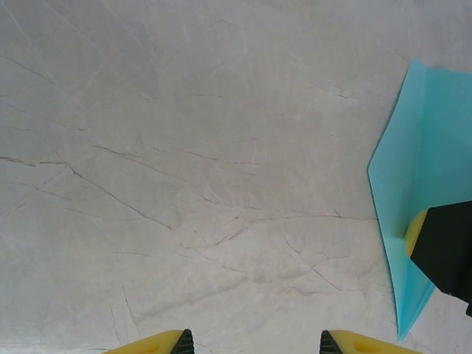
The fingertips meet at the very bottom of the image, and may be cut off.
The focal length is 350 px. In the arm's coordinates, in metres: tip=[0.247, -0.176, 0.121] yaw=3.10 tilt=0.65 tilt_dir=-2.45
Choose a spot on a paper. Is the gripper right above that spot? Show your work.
Paper: at (456, 122)
Going straight down, the gripper lands at: (156, 277)
Error right in the image ≈ 0.233 m
Error up in the image ≈ 0.102 m
Image right, in the arm's axes = (cos(yaw), sin(yaw)) = (cos(3.10), sin(3.10)) = (-0.999, 0.042)
Image up, in the arm's axes = (-sin(yaw), cos(yaw)) = (-0.042, -0.999)
Move = error right × image right + error up × image up = 0.233 × (-0.999, 0.042) + 0.102 × (-0.042, -0.999) = (-0.237, -0.092) m
New position = tip + move = (0.247, -0.176) + (-0.237, -0.092) = (0.010, -0.268) m
Length of the move = √((-0.237)² + (-0.092)²) = 0.254 m
Lined up (within 0.02 m)? 0.254 ≥ 0.02, so no
